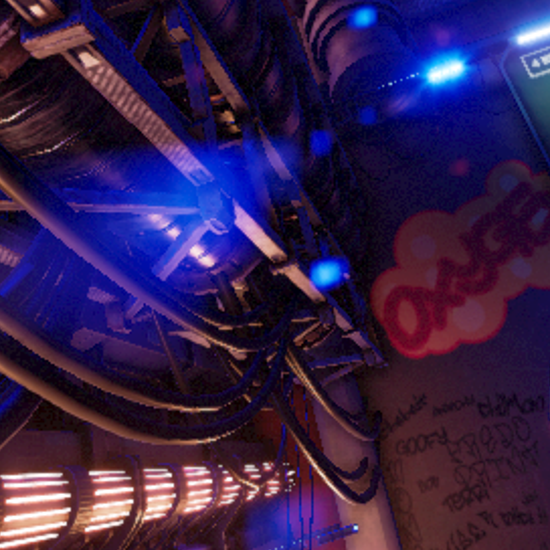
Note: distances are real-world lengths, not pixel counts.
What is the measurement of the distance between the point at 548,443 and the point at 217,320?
1315 centimetres

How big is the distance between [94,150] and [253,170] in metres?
3.33

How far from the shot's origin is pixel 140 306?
7736 millimetres

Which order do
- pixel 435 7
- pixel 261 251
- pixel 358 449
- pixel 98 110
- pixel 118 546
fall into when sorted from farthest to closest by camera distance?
pixel 435 7
pixel 358 449
pixel 118 546
pixel 261 251
pixel 98 110

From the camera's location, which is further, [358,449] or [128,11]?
[358,449]

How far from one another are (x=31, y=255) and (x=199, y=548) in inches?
445

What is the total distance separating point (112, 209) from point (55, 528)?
211 inches

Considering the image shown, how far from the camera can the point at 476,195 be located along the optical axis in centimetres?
1873

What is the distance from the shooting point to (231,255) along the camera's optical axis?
26.4ft

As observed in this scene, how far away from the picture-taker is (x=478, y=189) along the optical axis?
1876cm

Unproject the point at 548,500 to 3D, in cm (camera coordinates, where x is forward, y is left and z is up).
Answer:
(1663, -672, -524)

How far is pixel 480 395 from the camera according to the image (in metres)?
17.6

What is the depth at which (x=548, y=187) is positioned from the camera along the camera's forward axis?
59.6 feet

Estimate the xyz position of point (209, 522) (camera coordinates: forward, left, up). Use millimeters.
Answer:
(14840, 1198, -4744)

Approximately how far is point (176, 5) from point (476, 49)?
735 inches

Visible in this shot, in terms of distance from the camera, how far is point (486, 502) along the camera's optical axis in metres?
17.0

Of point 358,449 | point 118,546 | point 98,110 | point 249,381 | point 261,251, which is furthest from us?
point 358,449

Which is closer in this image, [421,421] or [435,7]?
[421,421]

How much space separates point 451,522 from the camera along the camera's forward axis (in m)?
17.2

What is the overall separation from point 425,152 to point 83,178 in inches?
591

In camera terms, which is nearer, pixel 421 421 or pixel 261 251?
pixel 261 251

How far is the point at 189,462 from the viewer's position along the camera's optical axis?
14786 millimetres

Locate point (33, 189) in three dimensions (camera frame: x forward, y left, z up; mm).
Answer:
(3536, 1248, 487)
